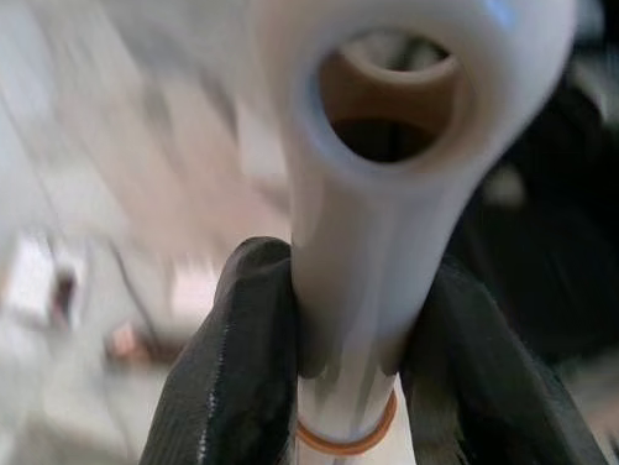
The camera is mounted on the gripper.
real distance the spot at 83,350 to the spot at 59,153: 378 mm
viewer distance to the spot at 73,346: 775 mm
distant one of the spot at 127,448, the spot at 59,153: the spot at 59,153
